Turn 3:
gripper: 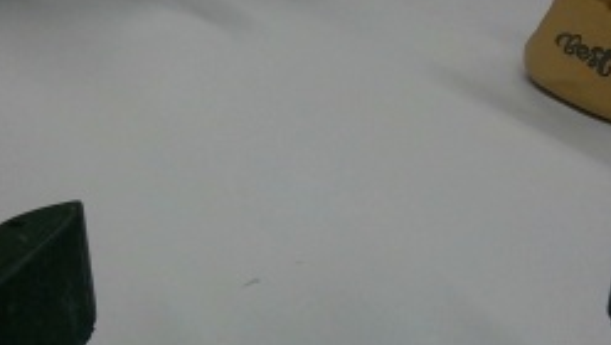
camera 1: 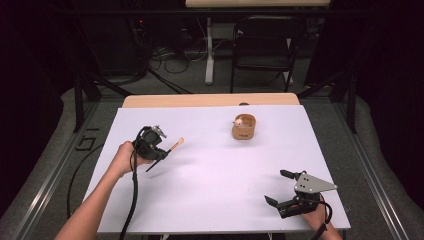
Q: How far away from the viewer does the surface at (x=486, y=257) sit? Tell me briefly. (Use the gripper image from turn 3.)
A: Somewhere near 198 millimeters.
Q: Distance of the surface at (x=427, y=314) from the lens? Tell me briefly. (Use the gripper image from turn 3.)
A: Estimated at 178 millimeters.
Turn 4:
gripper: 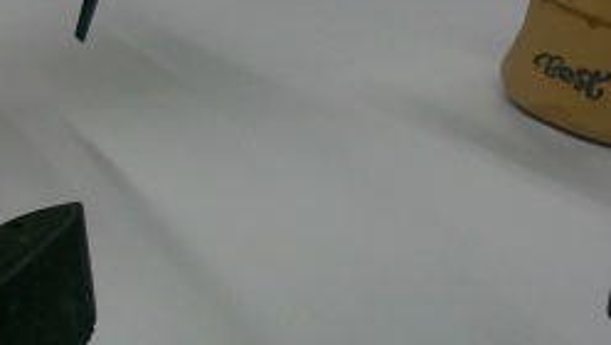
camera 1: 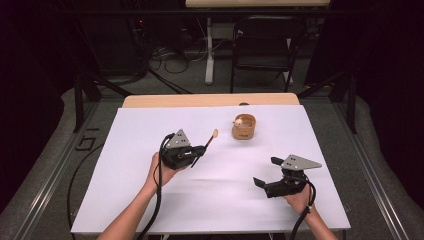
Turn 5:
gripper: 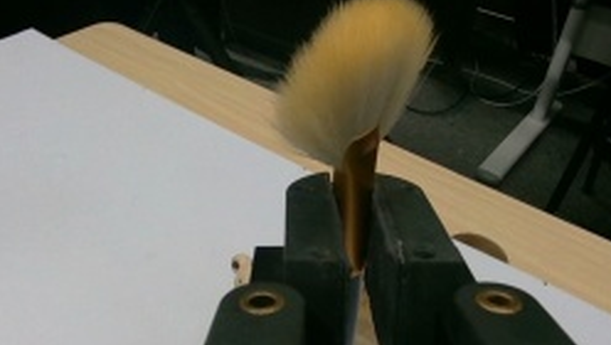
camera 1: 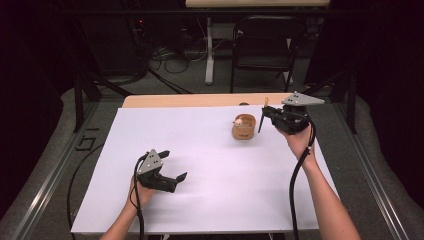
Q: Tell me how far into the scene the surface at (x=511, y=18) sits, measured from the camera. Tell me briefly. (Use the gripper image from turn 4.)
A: Its depth is about 334 millimeters.
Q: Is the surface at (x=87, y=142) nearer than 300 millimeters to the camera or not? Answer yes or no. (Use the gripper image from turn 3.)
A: Yes.
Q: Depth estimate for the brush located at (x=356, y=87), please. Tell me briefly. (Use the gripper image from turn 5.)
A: It's about 83 millimeters away.
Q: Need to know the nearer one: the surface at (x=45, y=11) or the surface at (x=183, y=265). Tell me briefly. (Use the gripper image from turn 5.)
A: The surface at (x=183, y=265), I think.
